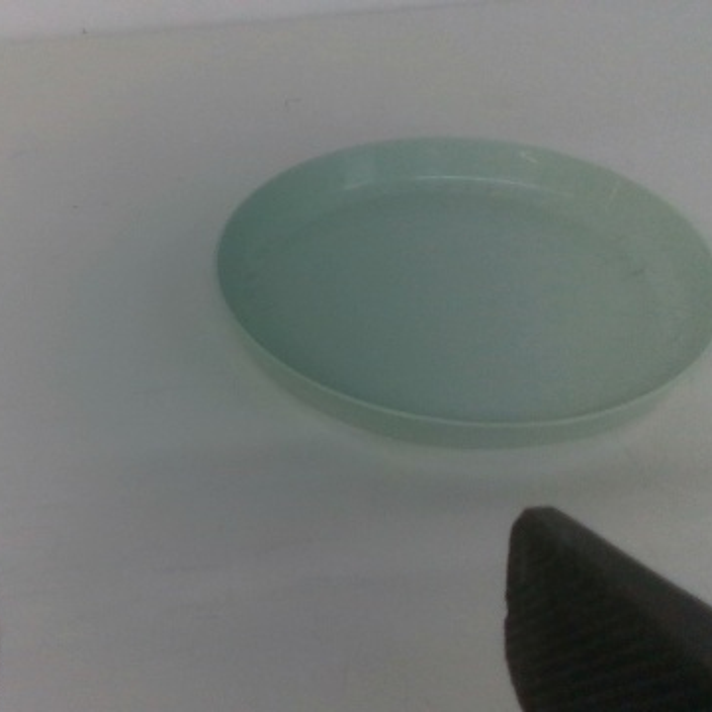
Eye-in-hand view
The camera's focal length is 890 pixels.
How much space is there between your fingertips and the mint green bowl near (473, 289)? A rough figure will do.
That's about 10in.

